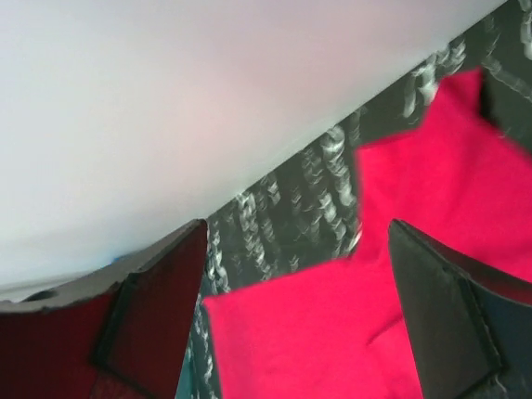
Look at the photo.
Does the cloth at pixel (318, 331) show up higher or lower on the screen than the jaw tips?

lower

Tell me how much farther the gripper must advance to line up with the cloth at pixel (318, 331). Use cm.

around 6.3 cm

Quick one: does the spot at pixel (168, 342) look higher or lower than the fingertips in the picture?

lower

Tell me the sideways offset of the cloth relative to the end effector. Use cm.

right 2.4 cm

